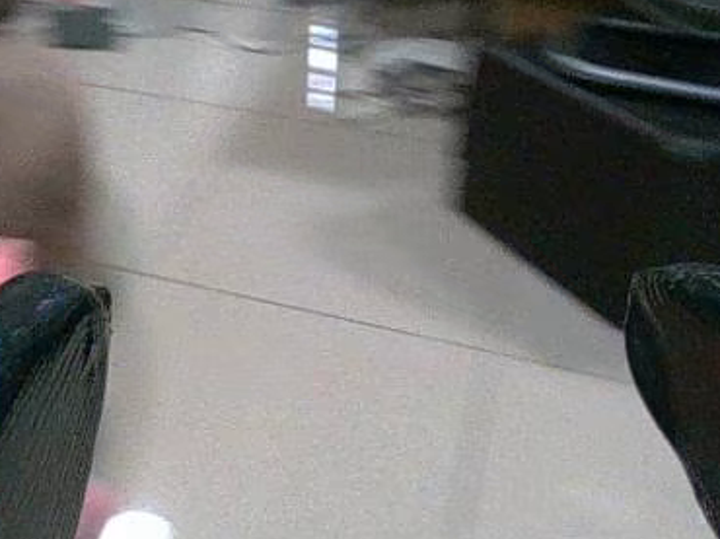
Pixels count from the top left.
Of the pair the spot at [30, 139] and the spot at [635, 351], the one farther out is the spot at [30, 139].
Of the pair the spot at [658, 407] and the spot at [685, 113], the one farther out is the spot at [685, 113].
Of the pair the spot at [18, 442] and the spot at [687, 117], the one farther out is the spot at [687, 117].
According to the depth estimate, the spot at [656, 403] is 4.1 inches from the camera.
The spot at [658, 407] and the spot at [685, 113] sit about 39.6 inches from each other.
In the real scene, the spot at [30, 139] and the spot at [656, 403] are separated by 33.2 inches, point to point.
